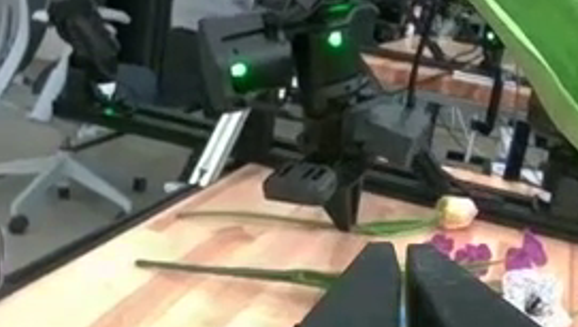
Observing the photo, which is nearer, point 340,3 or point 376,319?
point 376,319

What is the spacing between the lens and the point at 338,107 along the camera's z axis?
595 millimetres

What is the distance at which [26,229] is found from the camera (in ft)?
8.503

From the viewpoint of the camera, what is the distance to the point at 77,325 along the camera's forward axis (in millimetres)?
460

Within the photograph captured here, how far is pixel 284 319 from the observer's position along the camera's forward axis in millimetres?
495

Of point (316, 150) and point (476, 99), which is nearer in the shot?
point (316, 150)

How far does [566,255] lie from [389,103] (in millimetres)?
248

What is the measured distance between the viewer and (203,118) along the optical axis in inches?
35.35

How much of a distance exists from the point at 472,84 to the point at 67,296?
4.553 ft

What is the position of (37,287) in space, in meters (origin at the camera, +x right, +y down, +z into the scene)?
(-0.173, 0.086, 0.498)

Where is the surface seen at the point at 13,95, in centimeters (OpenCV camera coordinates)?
(-105.5, -26.4, 277.5)

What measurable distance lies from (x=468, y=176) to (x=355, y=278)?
778 mm

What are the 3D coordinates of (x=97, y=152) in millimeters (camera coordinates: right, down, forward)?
(-890, -51, 3344)

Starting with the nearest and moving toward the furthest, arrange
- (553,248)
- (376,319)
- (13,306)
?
(376,319), (13,306), (553,248)

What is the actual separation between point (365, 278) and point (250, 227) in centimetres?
56.2

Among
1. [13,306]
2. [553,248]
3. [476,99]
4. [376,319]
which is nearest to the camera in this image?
[376,319]

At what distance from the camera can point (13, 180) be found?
2992mm

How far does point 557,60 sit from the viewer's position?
0.289 feet

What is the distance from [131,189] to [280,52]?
2482 mm

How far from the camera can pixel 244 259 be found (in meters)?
0.583

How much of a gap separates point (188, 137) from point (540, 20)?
2.622 ft

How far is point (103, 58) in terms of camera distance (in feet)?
2.995
